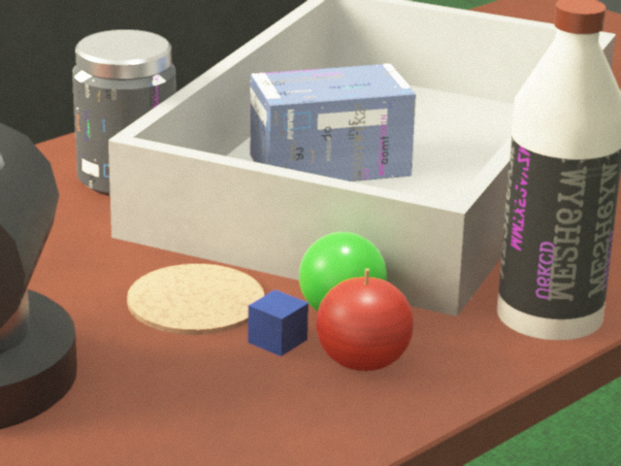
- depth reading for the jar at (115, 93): 120.0 centimetres
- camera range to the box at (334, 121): 124.4 centimetres
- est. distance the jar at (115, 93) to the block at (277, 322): 25.9 centimetres
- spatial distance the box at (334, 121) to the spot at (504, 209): 16.4 centimetres
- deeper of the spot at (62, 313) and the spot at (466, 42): The spot at (466, 42)
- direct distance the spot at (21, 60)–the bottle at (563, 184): 69.1 centimetres
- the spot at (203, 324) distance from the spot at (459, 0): 324.9 centimetres
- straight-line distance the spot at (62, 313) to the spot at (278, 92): 30.7 centimetres
